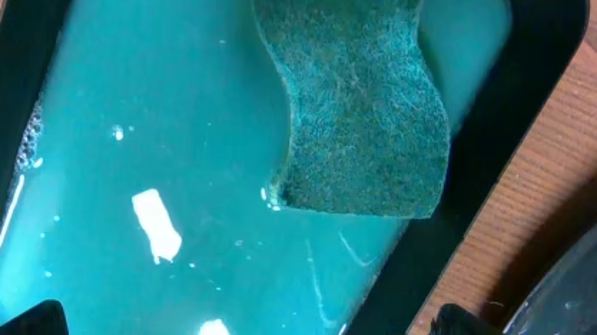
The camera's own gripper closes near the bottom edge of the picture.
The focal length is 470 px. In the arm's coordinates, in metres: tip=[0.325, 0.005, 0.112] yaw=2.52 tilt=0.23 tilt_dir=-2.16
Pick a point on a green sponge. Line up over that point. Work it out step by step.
Green sponge: at (362, 63)
Going straight down, the gripper lands at: (249, 177)
Gap right in the image ≈ 0.043 m
Gap up in the image ≈ 0.052 m
Image right, in the arm's axes = (cos(yaw), sin(yaw)) = (cos(2.52), sin(2.52)) = (-0.813, 0.582)
Image up, in the arm's axes = (-sin(yaw), cos(yaw)) = (-0.582, -0.813)
Move = gap right * image right + gap up * image up = 0.043 * (-0.813, 0.582) + 0.052 * (-0.582, -0.813) = (-0.065, -0.017) m
New position = tip + move = (0.325, 0.005) + (-0.065, -0.017) = (0.260, -0.012) m
Length of the move = sqrt((-0.065)^2 + (-0.017)^2) = 0.067 m
Lined up before the move (within 0.02 m)? 0.067 >= 0.02, so no
